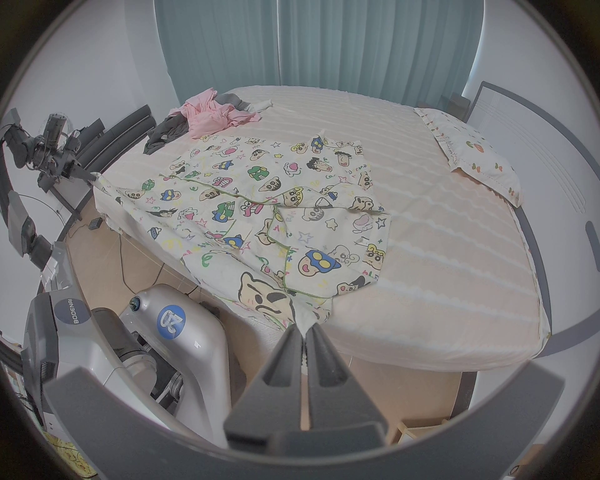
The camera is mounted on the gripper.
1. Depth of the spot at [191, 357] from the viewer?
29.3 cm
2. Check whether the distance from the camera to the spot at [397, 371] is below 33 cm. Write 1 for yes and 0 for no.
0
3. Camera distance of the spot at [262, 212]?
28.1 cm
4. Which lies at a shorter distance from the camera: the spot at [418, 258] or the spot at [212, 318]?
the spot at [418, 258]
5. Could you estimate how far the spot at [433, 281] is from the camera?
21.7 cm
